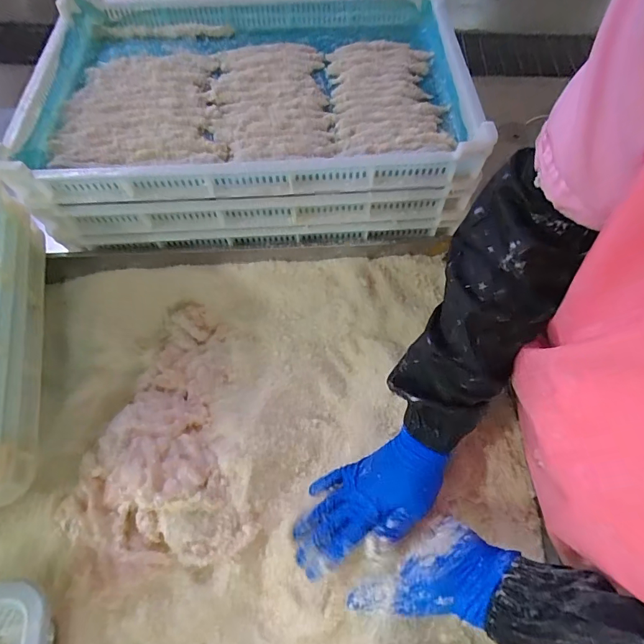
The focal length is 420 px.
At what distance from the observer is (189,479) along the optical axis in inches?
18.95

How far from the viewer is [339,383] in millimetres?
580

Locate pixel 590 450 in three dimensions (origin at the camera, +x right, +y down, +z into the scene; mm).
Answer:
(180, 86, 279)

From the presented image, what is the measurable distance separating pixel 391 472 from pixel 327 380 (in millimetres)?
167

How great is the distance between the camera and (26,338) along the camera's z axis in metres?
0.520

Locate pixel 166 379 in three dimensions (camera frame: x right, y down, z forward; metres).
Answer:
(-0.208, 0.077, 0.577)

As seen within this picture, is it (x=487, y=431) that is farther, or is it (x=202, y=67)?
(x=202, y=67)

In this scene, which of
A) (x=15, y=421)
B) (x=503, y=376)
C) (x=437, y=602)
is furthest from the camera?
(x=15, y=421)

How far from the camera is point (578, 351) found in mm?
280

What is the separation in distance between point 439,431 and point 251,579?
25.9cm

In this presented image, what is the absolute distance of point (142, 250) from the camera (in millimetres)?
624

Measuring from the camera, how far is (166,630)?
1.477ft

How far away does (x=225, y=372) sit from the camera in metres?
0.585

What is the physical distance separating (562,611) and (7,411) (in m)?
0.541

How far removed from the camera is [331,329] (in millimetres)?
605

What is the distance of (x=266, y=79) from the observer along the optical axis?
607mm

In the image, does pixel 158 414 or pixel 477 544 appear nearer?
pixel 477 544

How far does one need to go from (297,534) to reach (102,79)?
662mm

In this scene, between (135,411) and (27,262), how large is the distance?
0.835 feet

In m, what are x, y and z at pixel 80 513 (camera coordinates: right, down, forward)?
(-0.260, 0.207, 0.470)

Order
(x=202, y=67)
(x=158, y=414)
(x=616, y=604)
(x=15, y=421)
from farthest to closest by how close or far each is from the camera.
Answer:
(x=202, y=67), (x=158, y=414), (x=15, y=421), (x=616, y=604)

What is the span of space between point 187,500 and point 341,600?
0.191m

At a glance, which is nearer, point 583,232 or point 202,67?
point 583,232
